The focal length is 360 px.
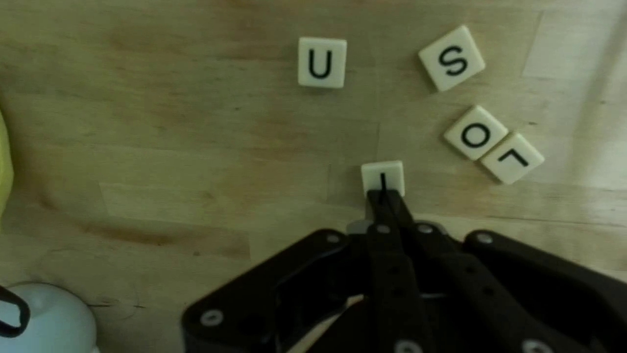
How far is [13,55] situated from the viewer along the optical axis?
16.1cm

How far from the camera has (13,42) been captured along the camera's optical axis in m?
0.157

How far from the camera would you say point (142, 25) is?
0.481 feet

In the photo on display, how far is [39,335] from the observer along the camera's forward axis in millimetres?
216

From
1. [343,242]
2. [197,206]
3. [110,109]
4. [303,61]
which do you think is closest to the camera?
[343,242]

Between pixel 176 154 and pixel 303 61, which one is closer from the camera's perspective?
pixel 303 61

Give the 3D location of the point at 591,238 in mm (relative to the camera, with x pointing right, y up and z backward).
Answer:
(133, -29, -174)

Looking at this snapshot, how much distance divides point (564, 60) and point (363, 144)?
8.2 centimetres

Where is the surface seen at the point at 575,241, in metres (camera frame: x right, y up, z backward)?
(0.127, -0.031, -0.176)

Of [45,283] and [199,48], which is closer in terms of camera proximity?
[199,48]

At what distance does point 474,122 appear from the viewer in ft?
0.481

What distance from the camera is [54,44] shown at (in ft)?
0.510

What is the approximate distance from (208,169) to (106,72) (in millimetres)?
62

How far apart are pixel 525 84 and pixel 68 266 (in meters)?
0.275

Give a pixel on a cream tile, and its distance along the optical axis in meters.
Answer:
(383,175), 0.165 meters

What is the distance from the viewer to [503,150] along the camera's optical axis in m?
0.152

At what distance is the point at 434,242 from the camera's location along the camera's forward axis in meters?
0.118
